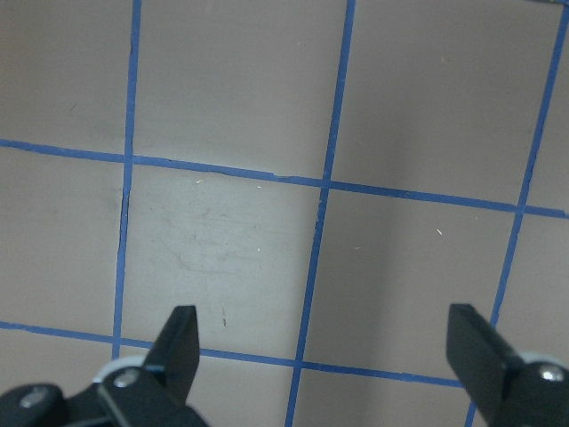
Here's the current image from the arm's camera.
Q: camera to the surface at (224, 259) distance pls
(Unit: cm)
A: approximately 52 centimetres
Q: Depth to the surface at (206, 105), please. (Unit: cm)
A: approximately 49 centimetres
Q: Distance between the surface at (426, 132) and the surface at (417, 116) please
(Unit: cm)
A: approximately 2 centimetres
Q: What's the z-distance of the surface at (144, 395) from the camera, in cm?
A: approximately 9 centimetres
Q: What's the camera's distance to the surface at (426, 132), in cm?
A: approximately 49 centimetres
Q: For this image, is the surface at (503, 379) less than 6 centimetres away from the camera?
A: no
